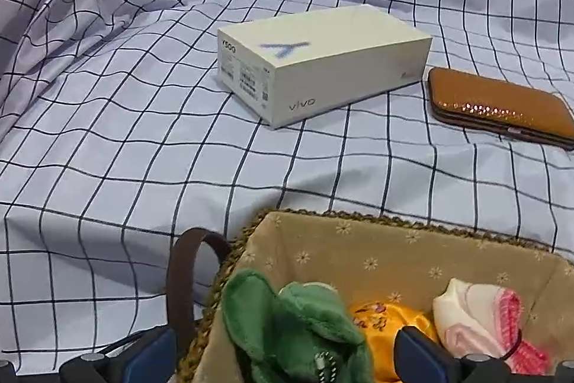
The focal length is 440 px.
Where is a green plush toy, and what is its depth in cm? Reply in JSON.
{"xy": [296, 330], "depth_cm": 20.3}
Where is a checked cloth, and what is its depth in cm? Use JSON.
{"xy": [105, 140], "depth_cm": 32.6}
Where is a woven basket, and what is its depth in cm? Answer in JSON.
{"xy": [395, 242], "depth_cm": 28.0}
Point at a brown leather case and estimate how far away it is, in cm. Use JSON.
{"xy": [503, 105], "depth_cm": 35.0}
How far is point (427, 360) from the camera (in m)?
0.11
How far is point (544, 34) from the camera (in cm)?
47.1
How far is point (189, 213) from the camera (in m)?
0.28
